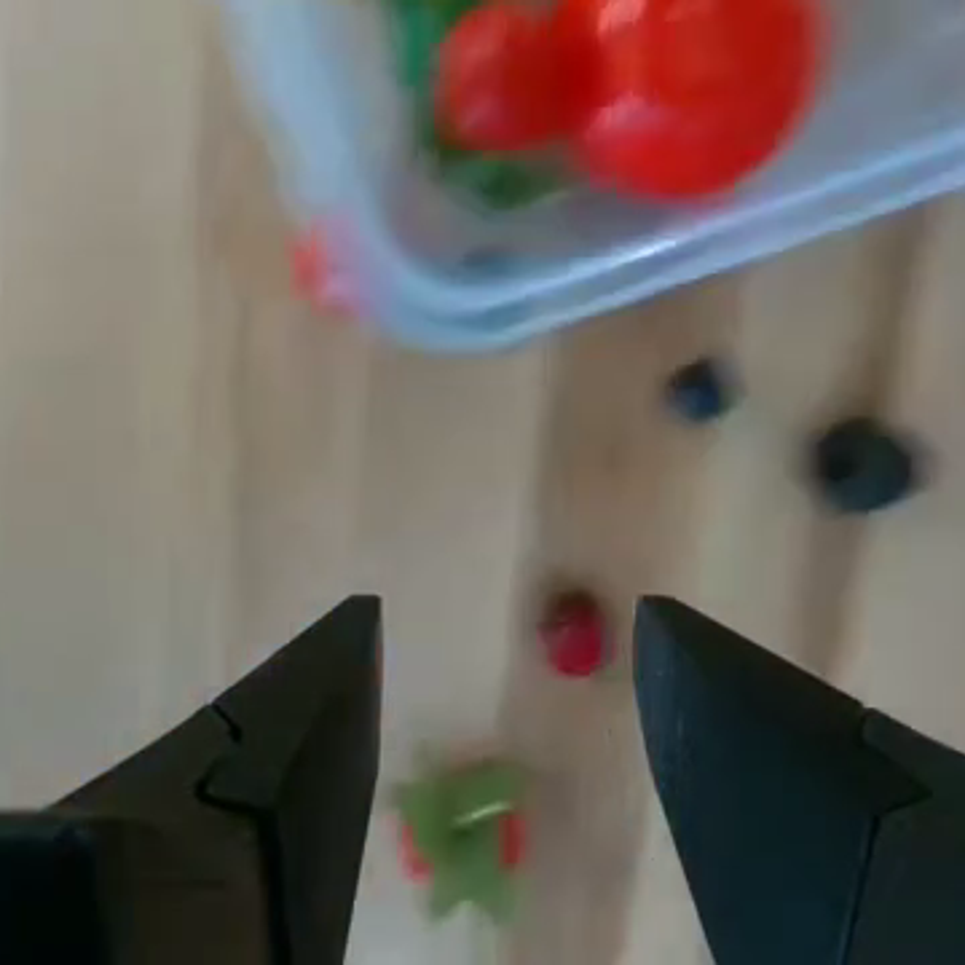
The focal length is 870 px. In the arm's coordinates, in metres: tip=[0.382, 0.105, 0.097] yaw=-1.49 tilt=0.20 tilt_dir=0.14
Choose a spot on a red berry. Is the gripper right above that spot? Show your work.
Red berry: at (574, 636)
Spot straight below the gripper: (493, 501)
Error right in the image ≈ 0.020 m
Error up in the image ≈ -0.032 m
Image right, in the arm's axes = (cos(yaw), sin(yaw)) = (cos(-1.49), sin(-1.49)) = (0.081, -0.997)
Image up, in the arm's axes = (-sin(yaw), cos(yaw)) = (0.997, 0.081)
Move = error right × image right + error up × image up = 0.020 × (0.081, -0.997) + (-0.032) × (0.997, 0.081) = (-0.030, -0.023) m
Goal = tip + move = (0.382, 0.105) + (-0.030, -0.023) = (0.352, 0.082) m
Length of the move = √((-0.030)² + (-0.023)²) = 0.038 m
Lined up (within 0.02 m)? 0.038 ≥ 0.02, so no
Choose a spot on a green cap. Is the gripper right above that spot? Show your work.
Green cap: at (459, 810)
Spot straight below the gripper: (493, 501)
Error right in the image ≈ -0.008 m
Error up in the image ≈ -0.085 m
Image right, in the arm's axes = (cos(yaw), sin(yaw)) = (cos(-1.49), sin(-1.49)) = (0.081, -0.997)
Image up, in the arm's axes = (-sin(yaw), cos(yaw)) = (0.997, 0.081)
Move = error right × image right + error up × image up = -0.008 × (0.081, -0.997) + (-0.085) × (0.997, 0.081) = (-0.085, 0.001) m
Goal = tip + move = (0.382, 0.105) + (-0.085, 0.001) = (0.297, 0.106) m
Length of the move = √((-0.085)² + 0.001²) = 0.085 m
Lined up (within 0.02 m)? 0.085 ≥ 0.02, so no
